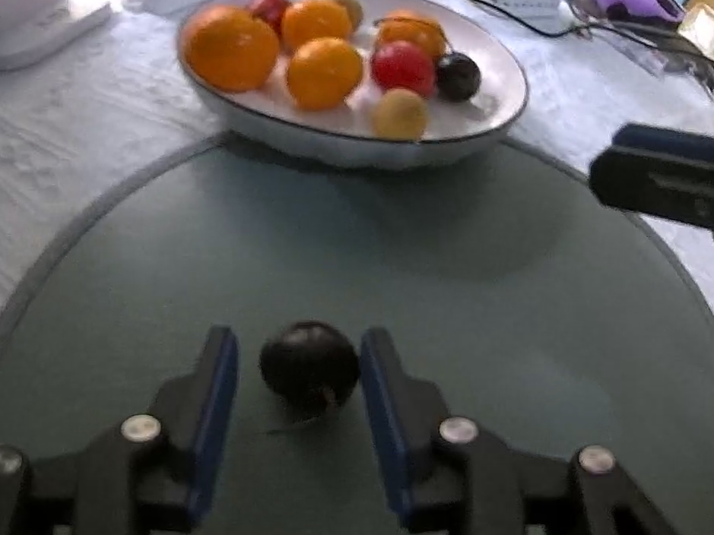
The width across the dark plum works out to 2.4 cm.
The distance between the lens and the white bowl is 19.8 cm.
Of the grey-green mat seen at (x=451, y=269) and the dark plum, the more distant from the viewpoint is the grey-green mat.
